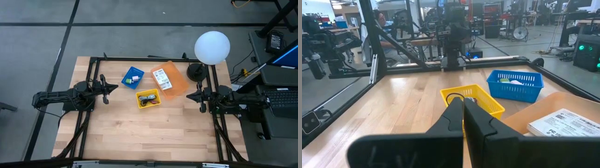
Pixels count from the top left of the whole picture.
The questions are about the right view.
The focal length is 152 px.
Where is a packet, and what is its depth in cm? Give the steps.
Pixel: (563, 122)
Edge pixels: (532, 122), (596, 122)
Span in the image = 596 − 532 = 64 px
Actual span ≈ 12.3 cm
Depth = focal length × actual span ÷ span in the image = 152 × 12.3 ÷ 64 = 29.2 cm
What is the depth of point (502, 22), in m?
4.362
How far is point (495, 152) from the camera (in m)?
0.053
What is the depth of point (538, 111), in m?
0.323
